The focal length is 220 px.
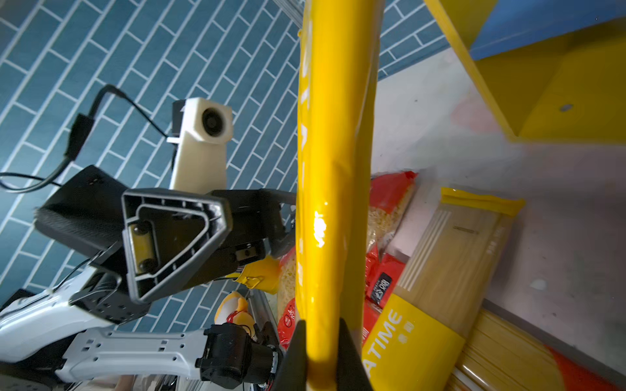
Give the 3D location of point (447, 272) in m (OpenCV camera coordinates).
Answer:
(0.141, 0.070, 0.242)

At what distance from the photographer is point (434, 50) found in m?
0.549

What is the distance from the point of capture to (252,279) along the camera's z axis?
0.552 metres

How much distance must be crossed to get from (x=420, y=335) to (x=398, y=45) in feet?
2.131

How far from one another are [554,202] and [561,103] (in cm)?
11.5

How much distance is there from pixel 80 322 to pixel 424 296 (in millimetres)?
353

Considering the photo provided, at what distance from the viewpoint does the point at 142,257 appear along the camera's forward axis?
11.9 centimetres

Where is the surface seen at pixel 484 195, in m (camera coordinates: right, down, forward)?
(0.216, -0.011, 0.288)

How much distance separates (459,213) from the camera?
0.268 m

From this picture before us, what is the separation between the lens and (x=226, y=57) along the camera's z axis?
604 millimetres

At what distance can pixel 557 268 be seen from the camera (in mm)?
205

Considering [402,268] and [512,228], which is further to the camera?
[402,268]

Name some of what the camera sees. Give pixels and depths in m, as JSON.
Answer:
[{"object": "yellow plush toy", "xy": [233, 308], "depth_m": 0.600}]

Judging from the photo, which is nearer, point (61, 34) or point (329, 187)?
point (329, 187)

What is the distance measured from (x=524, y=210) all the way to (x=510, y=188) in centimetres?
3.2

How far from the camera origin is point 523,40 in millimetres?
185

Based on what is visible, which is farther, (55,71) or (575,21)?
(55,71)

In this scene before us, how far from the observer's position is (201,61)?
1.909 ft
